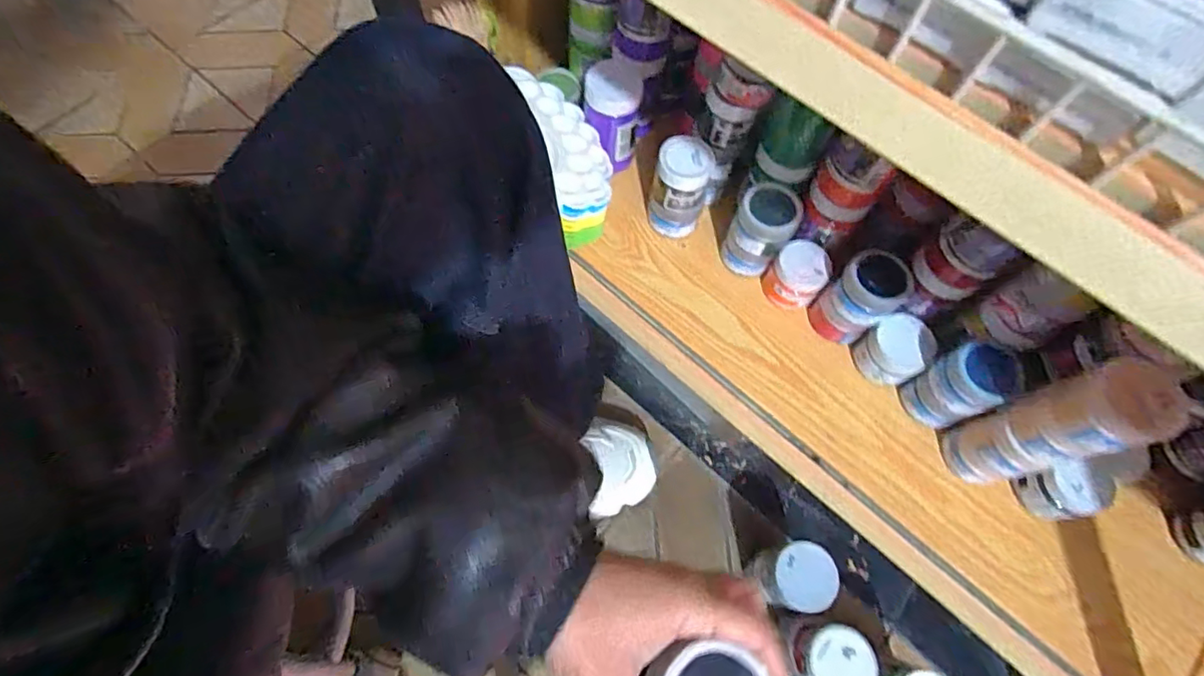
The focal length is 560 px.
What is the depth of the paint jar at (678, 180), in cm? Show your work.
Endpoints: (694, 136), (669, 238)
True size ≈ 11.5 cm
Size in pixels = sqrt((694 - 669)^2 + (238 - 136)^2) = 105 px
Distance from the camera = focal length * true size / size in pixels = 560 * 11.5 / 105 = 61.3 cm
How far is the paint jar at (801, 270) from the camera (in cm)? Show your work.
Endpoints: (820, 246), (775, 304)
True size ≈ 8.0 cm
Size in pixels = sqrt((820 - 775)^2 + (304 - 246)^2) = 73 px
Distance from the camera = focal length * true size / size in pixels = 560 * 8.0 / 73 = 61.4 cm
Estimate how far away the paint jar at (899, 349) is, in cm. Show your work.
Endpoints: (864, 377), (924, 323)
True size ≈ 8.3 cm
Size in pixels = sqrt((924 - 864)^2 + (377 - 323)^2) = 81 px
Distance from the camera = focal length * true size / size in pixels = 560 * 8.3 / 81 = 57.4 cm
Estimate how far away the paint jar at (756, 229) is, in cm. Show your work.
Endpoints: (780, 184), (742, 276)
True size ≈ 10.6 cm
Size in pixels = sqrt((780 - 742)^2 + (276 - 184)^2) = 100 px
Distance from the camera = focal length * true size / size in pixels = 560 * 10.6 / 100 = 59.4 cm
